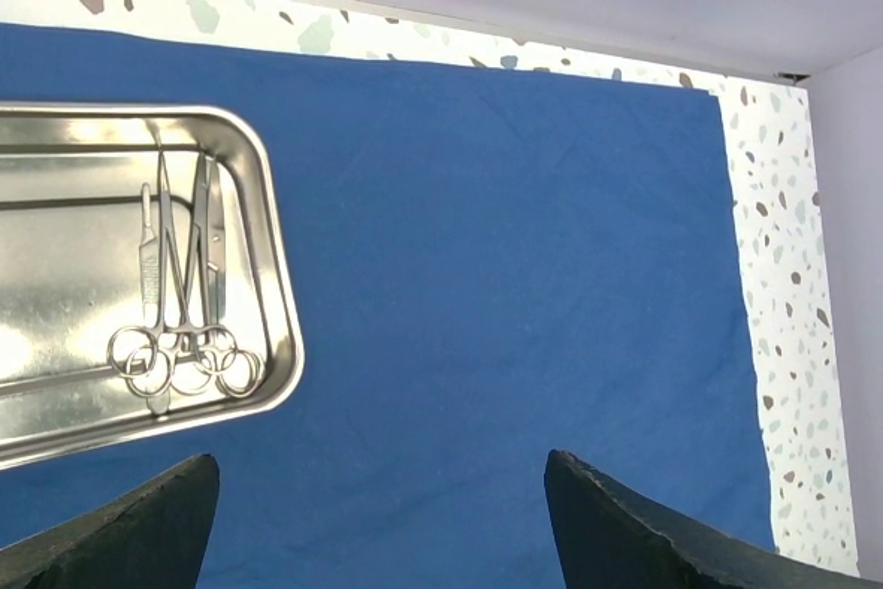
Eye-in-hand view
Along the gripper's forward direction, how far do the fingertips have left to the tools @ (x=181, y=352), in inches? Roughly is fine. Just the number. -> 6
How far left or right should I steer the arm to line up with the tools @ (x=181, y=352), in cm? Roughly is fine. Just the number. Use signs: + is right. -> -12
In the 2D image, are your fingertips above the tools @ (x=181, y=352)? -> no
